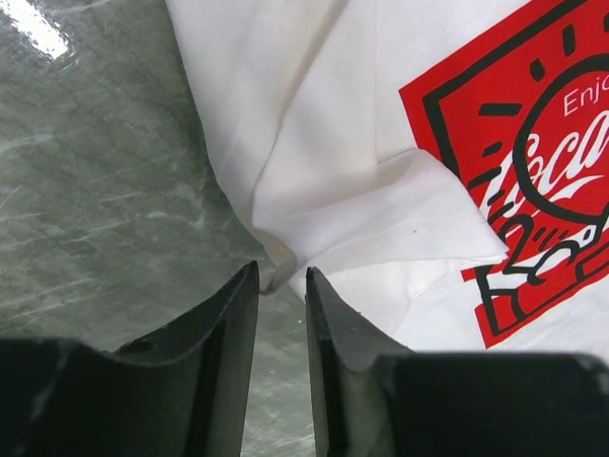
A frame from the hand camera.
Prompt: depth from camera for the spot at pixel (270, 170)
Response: 16.7 centimetres

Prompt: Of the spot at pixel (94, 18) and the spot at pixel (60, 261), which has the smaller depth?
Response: the spot at pixel (94, 18)

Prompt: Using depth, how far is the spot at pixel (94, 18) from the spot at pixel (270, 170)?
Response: 8.0 centimetres

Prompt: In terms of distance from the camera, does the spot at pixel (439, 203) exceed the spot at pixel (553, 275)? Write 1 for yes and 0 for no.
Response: 0

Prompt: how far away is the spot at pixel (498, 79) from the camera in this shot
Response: 18.6 centimetres

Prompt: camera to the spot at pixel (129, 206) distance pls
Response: 16.1 centimetres

